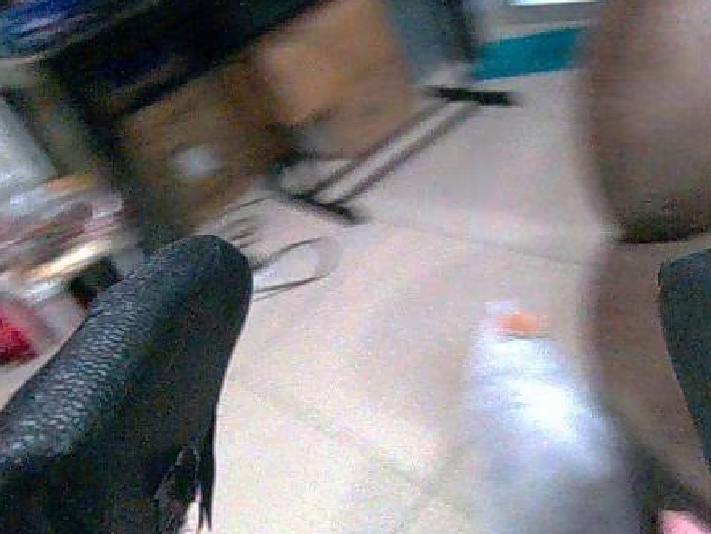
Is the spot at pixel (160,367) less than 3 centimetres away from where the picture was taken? no
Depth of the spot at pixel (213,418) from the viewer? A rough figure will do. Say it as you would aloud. nine centimetres
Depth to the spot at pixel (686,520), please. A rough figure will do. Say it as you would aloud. fifty-five centimetres
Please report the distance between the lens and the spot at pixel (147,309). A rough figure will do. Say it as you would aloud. seven centimetres
